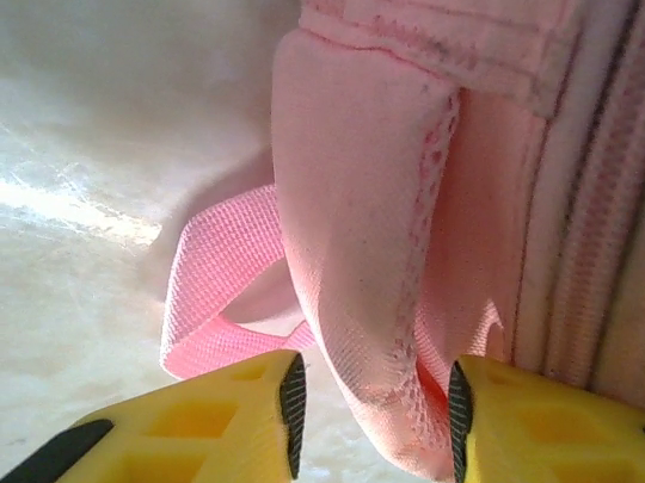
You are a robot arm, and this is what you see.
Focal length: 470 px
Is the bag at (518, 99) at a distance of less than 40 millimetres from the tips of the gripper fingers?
No
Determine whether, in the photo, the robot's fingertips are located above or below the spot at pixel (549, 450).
Above
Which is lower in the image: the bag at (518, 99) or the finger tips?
The finger tips
